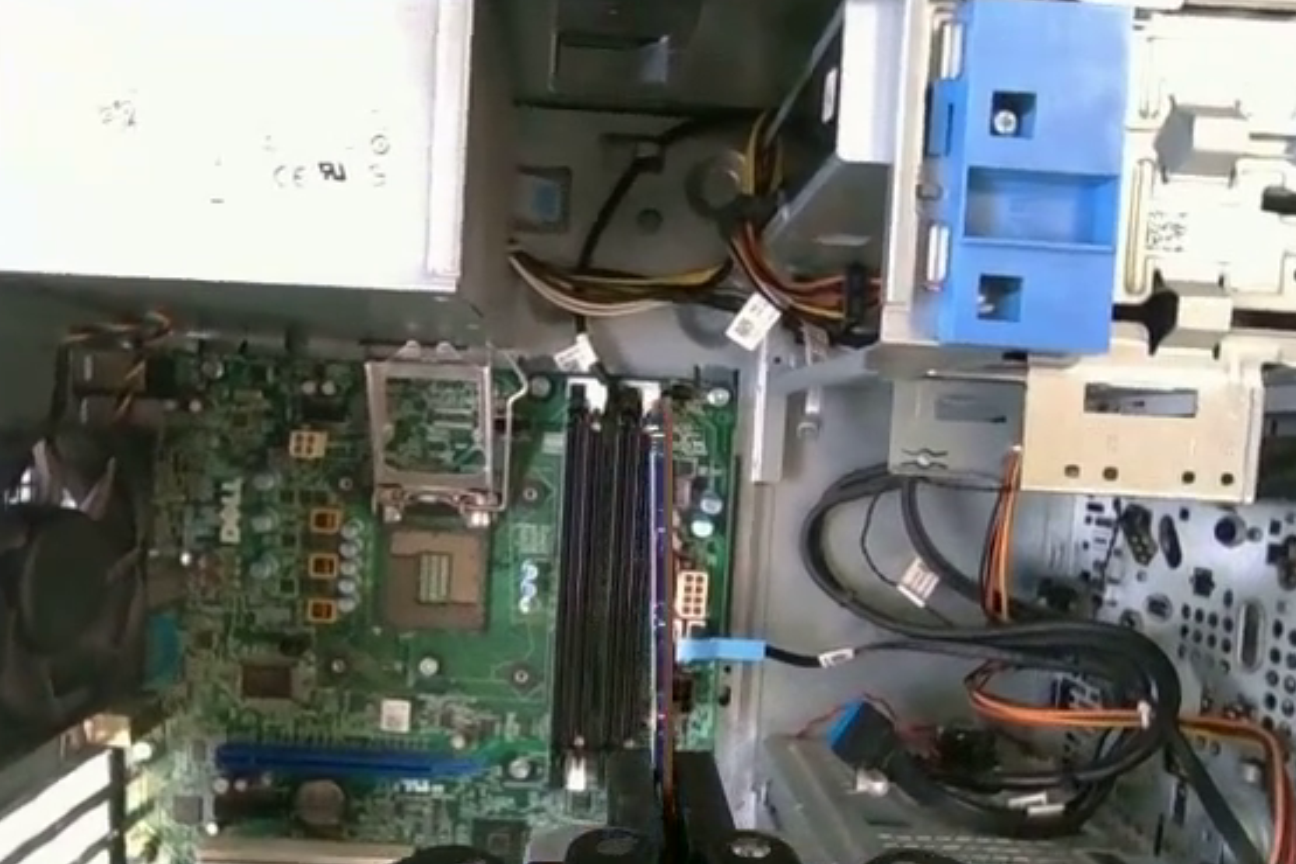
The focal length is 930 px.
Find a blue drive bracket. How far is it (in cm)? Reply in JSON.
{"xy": [1026, 120], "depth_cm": 22.0}
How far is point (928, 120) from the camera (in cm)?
22.5
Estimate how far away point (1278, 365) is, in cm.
23.3
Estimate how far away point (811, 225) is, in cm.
29.7
